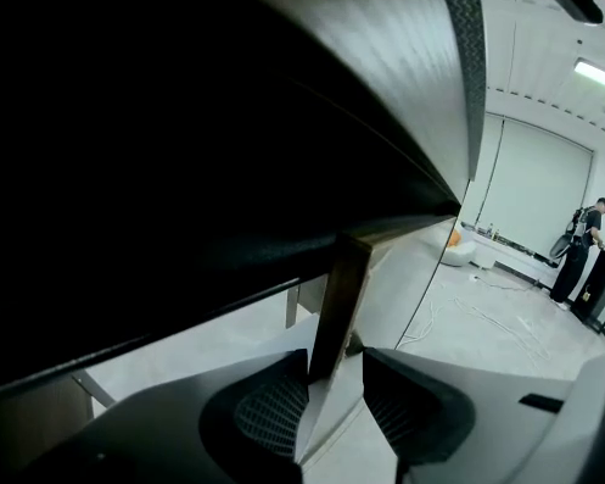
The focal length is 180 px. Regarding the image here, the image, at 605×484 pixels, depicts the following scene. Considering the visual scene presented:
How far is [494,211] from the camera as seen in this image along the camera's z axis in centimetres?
213.6

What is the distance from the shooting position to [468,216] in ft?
8.19

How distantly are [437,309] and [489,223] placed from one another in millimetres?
2671

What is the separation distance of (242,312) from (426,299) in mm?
1259

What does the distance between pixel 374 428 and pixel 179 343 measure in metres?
0.83

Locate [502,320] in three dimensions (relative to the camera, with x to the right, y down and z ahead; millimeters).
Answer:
(1589, 609, 887)

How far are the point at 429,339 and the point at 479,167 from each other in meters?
3.32

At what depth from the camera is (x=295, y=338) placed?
0.56m

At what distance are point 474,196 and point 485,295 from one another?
2135 millimetres

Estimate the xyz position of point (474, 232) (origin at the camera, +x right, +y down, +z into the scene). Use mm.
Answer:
(2704, -219, 2200)

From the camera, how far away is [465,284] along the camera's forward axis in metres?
1.41

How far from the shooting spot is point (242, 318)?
2.852ft

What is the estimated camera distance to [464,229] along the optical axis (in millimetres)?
2074

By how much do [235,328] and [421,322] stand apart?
1.05m

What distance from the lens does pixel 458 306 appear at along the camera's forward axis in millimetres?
1065

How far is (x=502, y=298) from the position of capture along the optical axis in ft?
3.91

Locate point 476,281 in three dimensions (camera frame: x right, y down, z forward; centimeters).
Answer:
(196.7, 41.5, 151.8)

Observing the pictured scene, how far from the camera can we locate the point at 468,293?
125.9 centimetres
